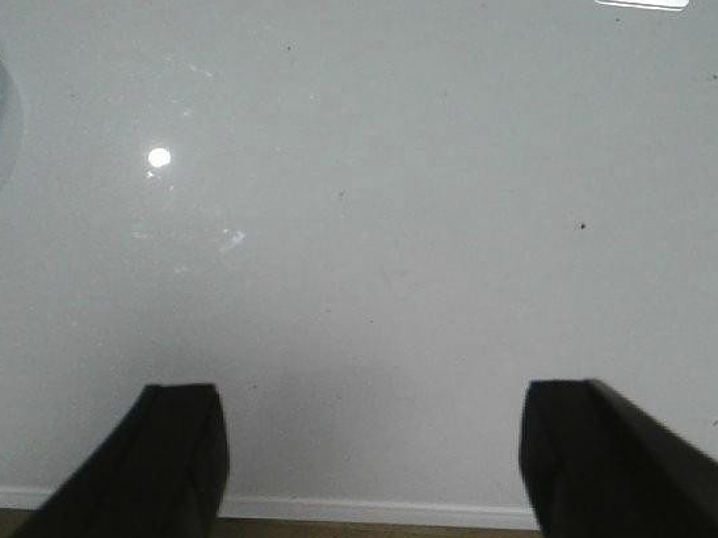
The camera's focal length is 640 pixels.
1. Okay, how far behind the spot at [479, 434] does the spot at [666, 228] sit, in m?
Roughly 0.057m.
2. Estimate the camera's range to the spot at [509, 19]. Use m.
Roughly 0.457m.
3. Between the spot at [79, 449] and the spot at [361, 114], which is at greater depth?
The spot at [361, 114].
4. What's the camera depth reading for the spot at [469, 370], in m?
Roughly 0.358m.
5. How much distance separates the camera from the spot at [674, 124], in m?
Roughly 0.433m.
